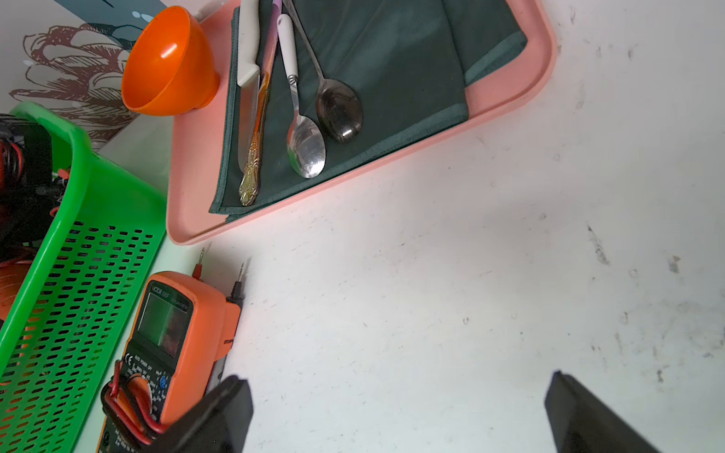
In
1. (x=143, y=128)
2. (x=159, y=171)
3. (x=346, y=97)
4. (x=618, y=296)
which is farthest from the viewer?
(x=143, y=128)

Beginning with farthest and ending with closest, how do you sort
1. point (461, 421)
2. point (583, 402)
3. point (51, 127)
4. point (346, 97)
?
point (51, 127) > point (346, 97) > point (461, 421) > point (583, 402)

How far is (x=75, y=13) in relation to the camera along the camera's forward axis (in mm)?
401

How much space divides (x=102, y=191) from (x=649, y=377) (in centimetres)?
41.2

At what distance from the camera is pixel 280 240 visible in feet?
0.92

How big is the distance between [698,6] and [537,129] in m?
0.10

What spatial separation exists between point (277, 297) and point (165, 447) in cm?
19.7

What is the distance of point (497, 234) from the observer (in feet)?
0.61

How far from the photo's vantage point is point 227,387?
9.6 centimetres

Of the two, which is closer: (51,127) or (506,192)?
(506,192)

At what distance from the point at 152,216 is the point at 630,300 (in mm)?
410

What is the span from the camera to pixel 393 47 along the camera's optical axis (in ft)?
0.79

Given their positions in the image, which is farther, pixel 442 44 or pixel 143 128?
pixel 143 128

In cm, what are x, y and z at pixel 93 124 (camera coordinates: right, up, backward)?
(-41.5, 15.0, -52.6)

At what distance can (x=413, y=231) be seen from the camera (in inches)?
8.55

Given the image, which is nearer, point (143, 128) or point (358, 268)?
point (358, 268)

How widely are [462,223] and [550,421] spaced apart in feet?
0.41

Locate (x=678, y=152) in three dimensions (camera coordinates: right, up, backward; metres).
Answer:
(0.169, 0.037, -0.146)

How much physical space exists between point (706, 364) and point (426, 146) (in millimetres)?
184

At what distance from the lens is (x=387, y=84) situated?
24.0 cm

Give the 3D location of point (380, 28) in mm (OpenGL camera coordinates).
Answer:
(16, 151, -247)

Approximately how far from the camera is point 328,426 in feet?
0.73

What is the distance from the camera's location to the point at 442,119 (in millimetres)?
203
